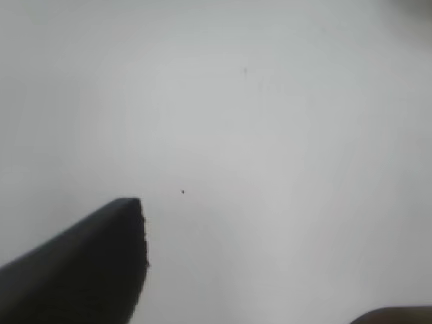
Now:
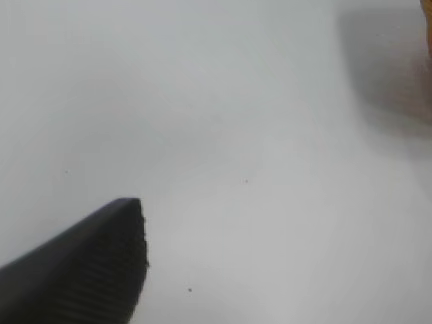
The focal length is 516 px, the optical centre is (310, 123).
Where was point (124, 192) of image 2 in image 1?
[110, 73]
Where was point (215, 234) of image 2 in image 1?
[213, 128]
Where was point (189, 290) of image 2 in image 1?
[185, 189]
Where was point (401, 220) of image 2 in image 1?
[420, 121]
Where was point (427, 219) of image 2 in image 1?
out of view
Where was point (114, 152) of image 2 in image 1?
[95, 22]
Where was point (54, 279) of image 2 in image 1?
on the gripper
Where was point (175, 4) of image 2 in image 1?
out of view
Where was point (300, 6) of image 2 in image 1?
out of view
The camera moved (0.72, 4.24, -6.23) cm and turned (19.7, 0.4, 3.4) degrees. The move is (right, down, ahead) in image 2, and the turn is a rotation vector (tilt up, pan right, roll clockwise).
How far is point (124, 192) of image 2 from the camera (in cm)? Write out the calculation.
In image 1: (110, 73)
Lens distortion: small
Without the rotation = (110, 73) rotated by (-19.7, -0.4, -3.4) degrees = (102, 266)
Parallax in y = 266 - 192 = 74 px
Pixels from centre = 266 - 123 = 143 px
Depth = (focal length · move down - pixels from centre · move ahead) / parallax = (516 · 4.24 - 143 · (-6.23)) / 74 = (2187.84 - (-890.89)) / 74 = 3078.73 / 74 = 41.6 cm
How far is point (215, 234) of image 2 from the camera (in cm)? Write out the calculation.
In image 1: (213, 128)
Lens distortion: small
Without the rotation = (213, 128) rotated by (-19.7, -0.4, -3.4) degrees = (209, 320)
Parallax in y = 320 - 234 = 86 px
Pixels from centre = 320 - 123 = 197 px
Depth = (focal length · move down - pixels from centre · move ahead) / parallax = (516 · 4.24 - 197 · (-6.23)) / 86 = (2187.84 - (-1227.31)) / 86 = 3415.15 / 86 = 39.7 cm
